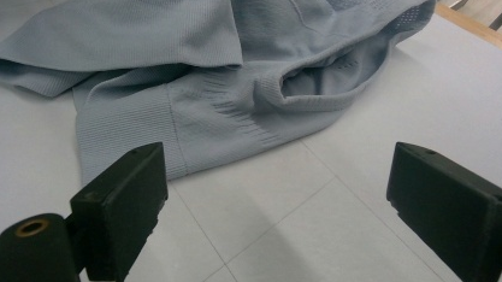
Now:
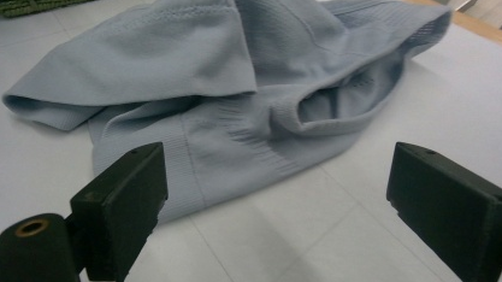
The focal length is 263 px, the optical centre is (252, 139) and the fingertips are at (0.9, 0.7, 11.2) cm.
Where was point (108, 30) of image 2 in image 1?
out of view
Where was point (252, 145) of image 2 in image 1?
[236, 117]
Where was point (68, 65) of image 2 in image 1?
[52, 30]
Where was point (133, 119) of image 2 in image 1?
[118, 87]
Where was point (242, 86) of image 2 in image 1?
[228, 58]
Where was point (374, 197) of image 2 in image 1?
[351, 171]
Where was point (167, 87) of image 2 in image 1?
[154, 54]
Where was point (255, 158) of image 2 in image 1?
[239, 130]
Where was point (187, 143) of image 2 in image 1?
[171, 110]
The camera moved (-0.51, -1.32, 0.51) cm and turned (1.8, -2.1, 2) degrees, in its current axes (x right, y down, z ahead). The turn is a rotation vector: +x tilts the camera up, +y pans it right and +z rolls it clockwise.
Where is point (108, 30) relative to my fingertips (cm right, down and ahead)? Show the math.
Same point in image 1: out of view, so can't triangulate
Depth ≈ 17.9 cm
Right of the camera = (x - centre x) × depth / focal length = (108 - 252) × 17.9 / 263 = -9.8 cm
Down from the camera = (y - centre y) × depth / focal length = (30 - 139) × 17.9 / 263 = -7.4 cm
From the fingertips = (right, down, depth) - fingertips = (-9.8, -7.4, 17.9) - (0.9, 0.7, 11.2) = (-10.7, -8.1, 6.7) cm
Is that point where the fingertips would close? no
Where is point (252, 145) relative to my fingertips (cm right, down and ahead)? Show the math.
Same point in image 1: (236, 117)
Lens distortion: small
Without the rotation = (236, 117) rotated by (-1.8, 2.1, -2) degrees = (245, 126)
Parallax in y = 126 - 145 = -19 px
Pixels from centre = 126 - 139 = -13 px
Depth = (focal length × move down - pixels from centre × move ahead) / parallax = (263 × (-1.32) - (-13) × 0.51) / (-19) = (-347.16 - (-6.63)) / (-19) = -340.53 / (-19) = 17.9 cm
Right of the camera = (x - centre x) × depth / focal length = (252 - 252) × 17.9 / 263 = 0.0 cm
Down from the camera = (y - centre y) × depth / focal length = (145 - 139) × 17.9 / 263 = 0.4 cm
From the fingertips = (right, down, depth) - fingertips = (0.0, 0.4, 17.9) - (0.9, 0.7, 11.2) = (-0.9, -0.3, 6.7) cm
Is that point where the fingertips would close? no
